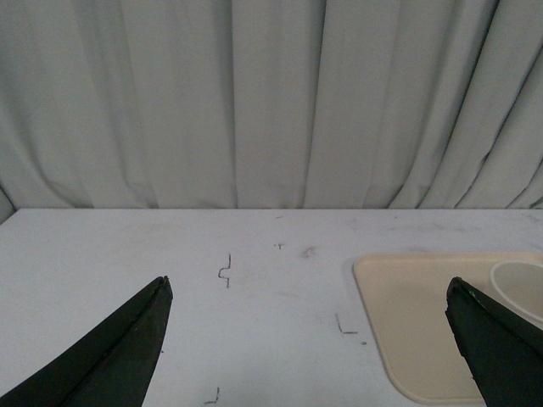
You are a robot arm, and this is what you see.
Checking: how far is the point at [224, 58] from my camera right now? Use a full sentence.
Answer:
Looking through the camera, the point at [224, 58] is about 0.465 meters away.
how much deeper in the frame is the point at [284, 32] than the point at [49, 352]
Use a full sentence.
Answer:
Along the optical axis, the point at [284, 32] lies beyond the point at [49, 352] by 0.075 meters.
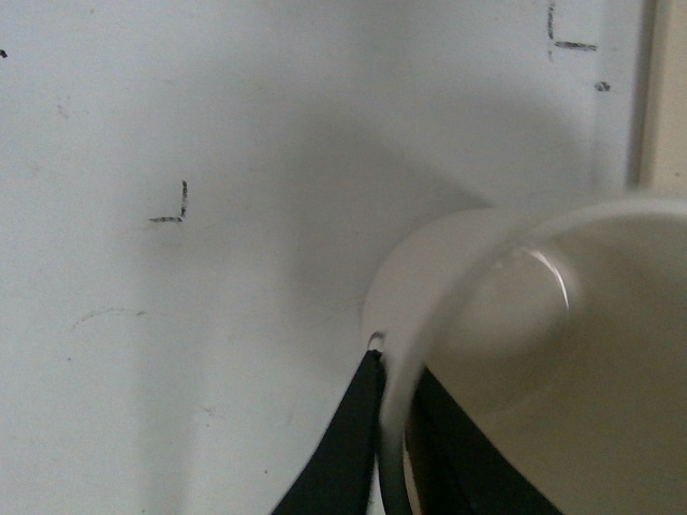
Checking: how far is the point at [231, 408] from my camera right now? Use a full sentence.
Answer:
Looking through the camera, the point at [231, 408] is about 0.159 meters away.
